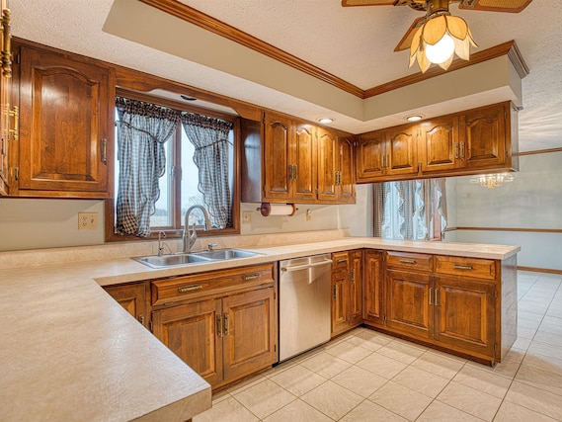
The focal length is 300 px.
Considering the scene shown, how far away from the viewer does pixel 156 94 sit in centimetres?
239

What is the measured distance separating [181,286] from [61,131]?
1.13 m

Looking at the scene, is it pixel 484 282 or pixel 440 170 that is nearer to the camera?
pixel 484 282

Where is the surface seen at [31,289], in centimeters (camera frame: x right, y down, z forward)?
(-111, 35, 136)

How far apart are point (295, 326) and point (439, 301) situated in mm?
1296

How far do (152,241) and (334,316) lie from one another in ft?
5.78

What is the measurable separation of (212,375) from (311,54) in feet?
8.03

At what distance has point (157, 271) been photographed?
1788mm

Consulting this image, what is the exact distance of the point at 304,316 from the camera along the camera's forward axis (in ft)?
8.44

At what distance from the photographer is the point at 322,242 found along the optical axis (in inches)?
132

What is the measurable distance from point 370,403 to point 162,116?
2.60 meters

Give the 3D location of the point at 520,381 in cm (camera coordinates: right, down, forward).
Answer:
(174, 125, 220)

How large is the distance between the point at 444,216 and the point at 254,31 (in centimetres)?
509

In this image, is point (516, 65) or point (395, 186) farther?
point (395, 186)

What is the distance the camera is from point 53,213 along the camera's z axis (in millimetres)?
2012

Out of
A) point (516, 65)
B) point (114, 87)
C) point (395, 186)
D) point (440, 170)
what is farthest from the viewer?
point (395, 186)

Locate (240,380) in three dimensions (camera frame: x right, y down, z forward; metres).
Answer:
(-0.29, 1.24, 2.22)

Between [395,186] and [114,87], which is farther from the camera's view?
[395,186]

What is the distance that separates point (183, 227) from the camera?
262 cm

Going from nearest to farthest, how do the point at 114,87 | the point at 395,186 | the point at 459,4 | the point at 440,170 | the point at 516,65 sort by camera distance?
the point at 459,4
the point at 114,87
the point at 516,65
the point at 440,170
the point at 395,186

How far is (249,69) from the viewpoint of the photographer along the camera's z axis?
7.16 feet

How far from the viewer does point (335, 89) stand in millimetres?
2846

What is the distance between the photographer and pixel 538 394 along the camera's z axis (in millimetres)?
2042
